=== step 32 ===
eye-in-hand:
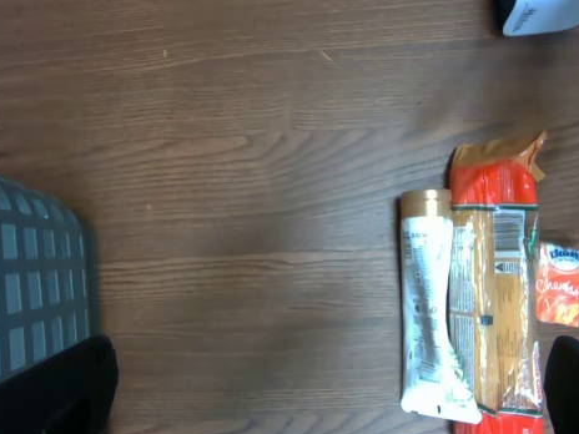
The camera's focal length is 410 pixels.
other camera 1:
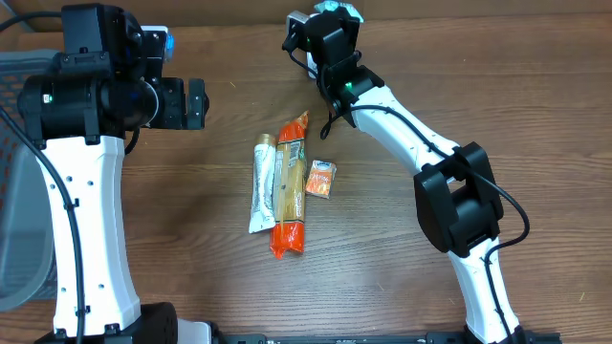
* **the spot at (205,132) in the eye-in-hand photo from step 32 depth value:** 43.5 cm
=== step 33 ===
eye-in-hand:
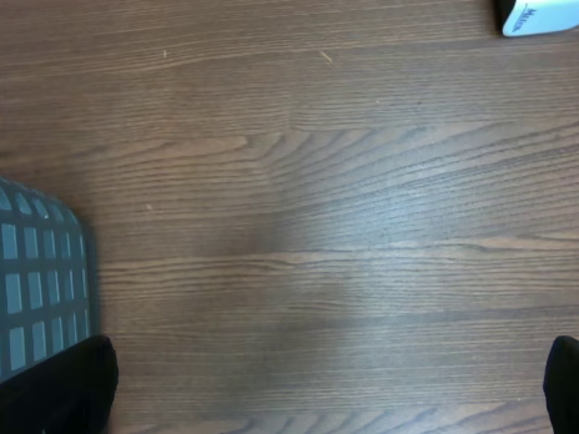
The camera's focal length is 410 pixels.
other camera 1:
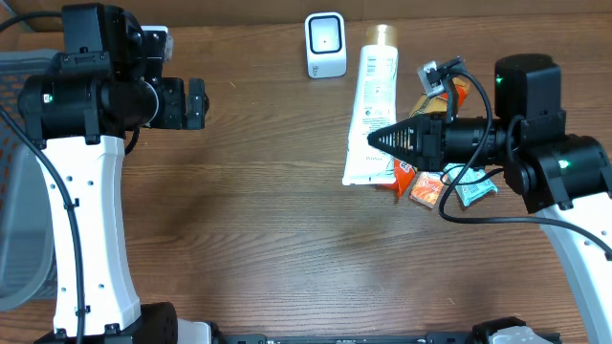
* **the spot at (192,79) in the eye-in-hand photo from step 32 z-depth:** 44.2 cm
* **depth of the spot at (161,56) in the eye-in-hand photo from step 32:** 44.8 cm
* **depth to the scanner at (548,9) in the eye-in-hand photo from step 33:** 36.5 cm
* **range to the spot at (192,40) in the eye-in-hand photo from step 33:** 44.7 cm
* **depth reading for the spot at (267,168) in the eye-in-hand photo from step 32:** 42.5 cm
